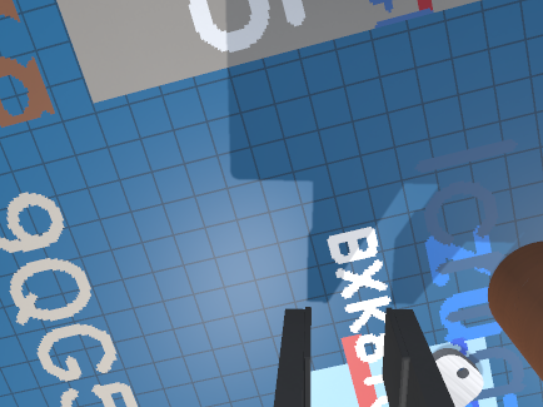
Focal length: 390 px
to reach the key at pixel x=456, y=381 the gripper should move how much each direction in its frame
In cm, please.
right by 3.7, then down by 2.7, then forward by 1.6
to reach the surface at x=142, y=51 the gripper should move how much each direction in its frame
In cm, please.
left by 5.8, then up by 7.6, then forward by 2.5
Find: distance between gripper tips and the surface at x=335, y=341. In cm, please.
2.6
